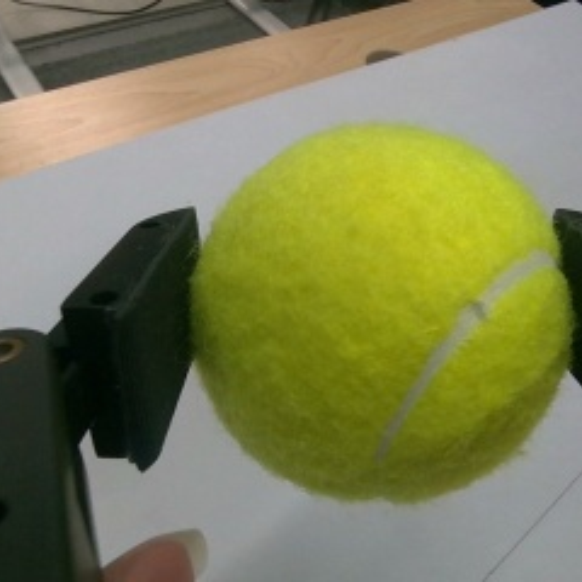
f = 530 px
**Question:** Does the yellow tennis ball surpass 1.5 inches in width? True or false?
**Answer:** true

